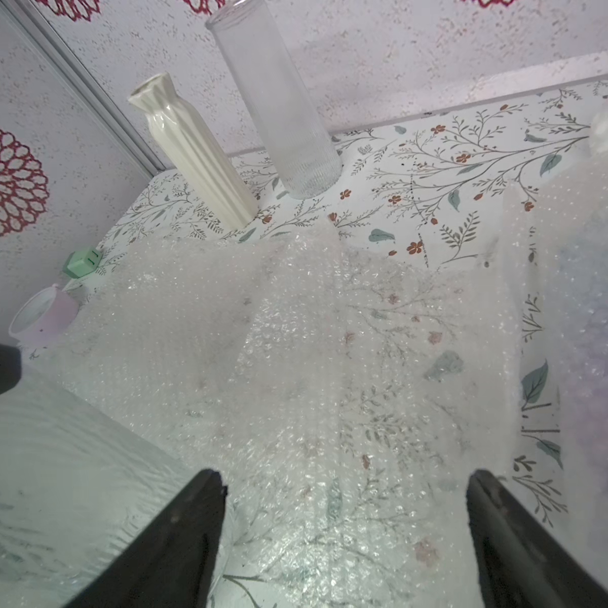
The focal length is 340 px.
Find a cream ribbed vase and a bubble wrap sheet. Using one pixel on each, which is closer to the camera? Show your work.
Cream ribbed vase: pixel (178, 127), depth ≈ 38.8 cm
Bubble wrap sheet: pixel (309, 366), depth ≈ 31.3 cm
Compare the depths: 31.3 < 38.8
Answer: bubble wrap sheet
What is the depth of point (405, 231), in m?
0.366
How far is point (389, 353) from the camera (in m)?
0.290
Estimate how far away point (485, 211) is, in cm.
34.0
